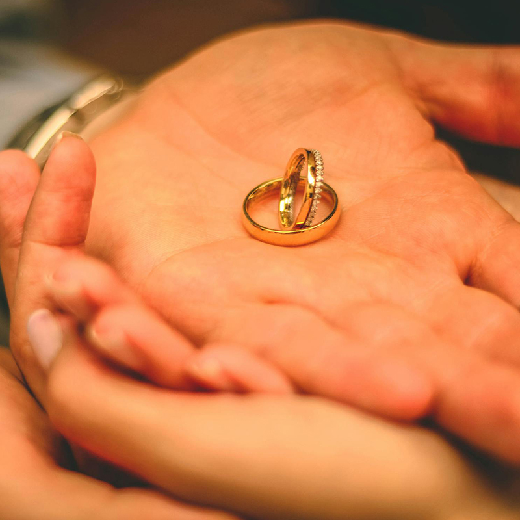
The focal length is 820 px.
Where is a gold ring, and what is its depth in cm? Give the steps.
Pixel: (288, 233)
Endpoints: (243, 214), (337, 221)
Apparent size = √((337 − 243)² + (221 − 214)²) = 94 px
Physical size ≈ 2.1 cm
Depth = focal length × physical size ÷ apparent size = 820 × 2.1 ÷ 94 = 18.3 cm
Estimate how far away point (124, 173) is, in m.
0.193
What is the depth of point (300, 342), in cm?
14.6
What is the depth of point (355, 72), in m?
0.218
